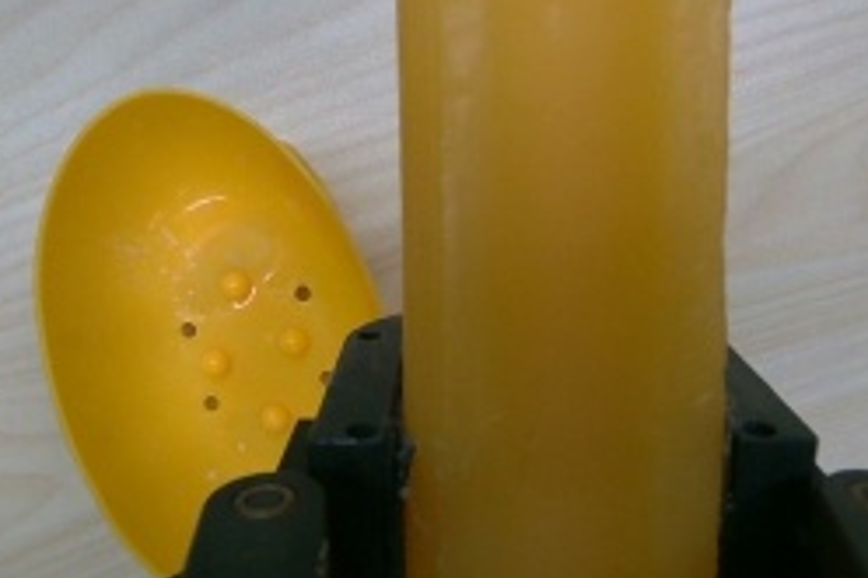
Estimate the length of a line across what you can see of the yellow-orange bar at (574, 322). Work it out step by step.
True span ≈ 3.1 cm
Opposite edges: (407, 322), (722, 322)
Span in pixels = 722 - 407 = 315 px
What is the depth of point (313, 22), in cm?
21.2
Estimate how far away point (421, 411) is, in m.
0.076
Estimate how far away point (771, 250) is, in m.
0.230
